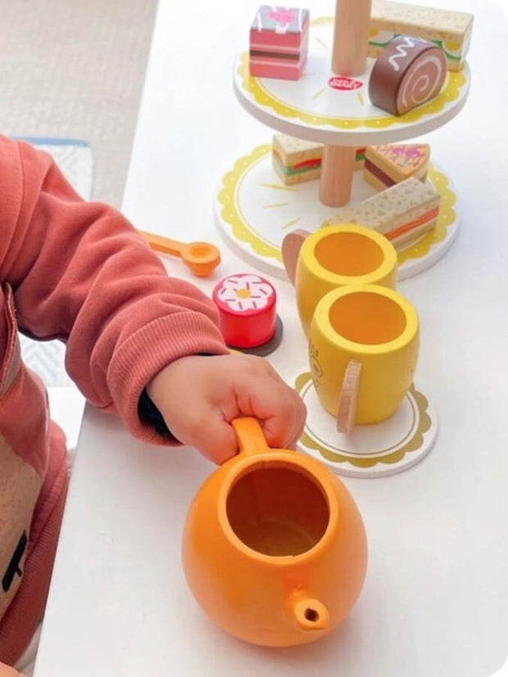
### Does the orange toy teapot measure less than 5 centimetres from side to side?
No.

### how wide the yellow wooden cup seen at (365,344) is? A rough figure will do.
The real-world width of the yellow wooden cup seen at (365,344) is close to 5 centimetres.

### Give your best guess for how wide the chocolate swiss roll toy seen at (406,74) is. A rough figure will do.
The width across the chocolate swiss roll toy seen at (406,74) works out to 4 centimetres.

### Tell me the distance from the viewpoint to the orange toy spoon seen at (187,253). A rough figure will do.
From the viewpoint of this photo, the orange toy spoon seen at (187,253) is 80 centimetres away.

